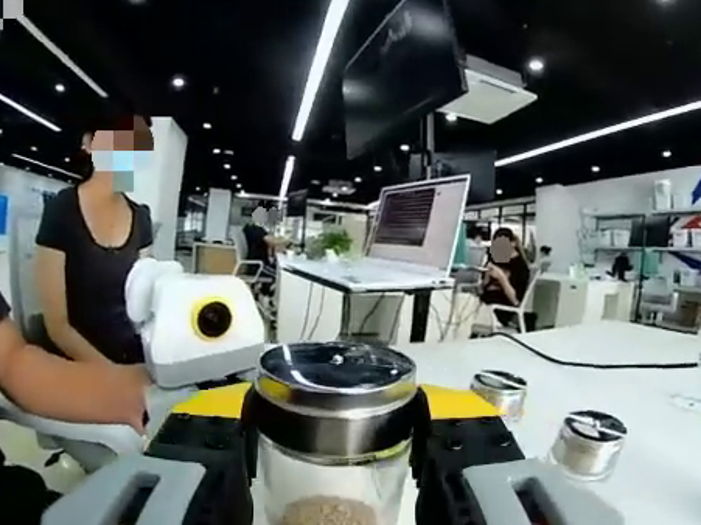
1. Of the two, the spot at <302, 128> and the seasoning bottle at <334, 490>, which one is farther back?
spot at <302, 128>
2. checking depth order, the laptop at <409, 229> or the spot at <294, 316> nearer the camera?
laptop at <409, 229>
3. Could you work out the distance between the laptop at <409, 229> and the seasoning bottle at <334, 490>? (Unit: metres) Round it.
0.77
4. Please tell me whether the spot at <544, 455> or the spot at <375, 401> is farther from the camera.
spot at <544, 455>
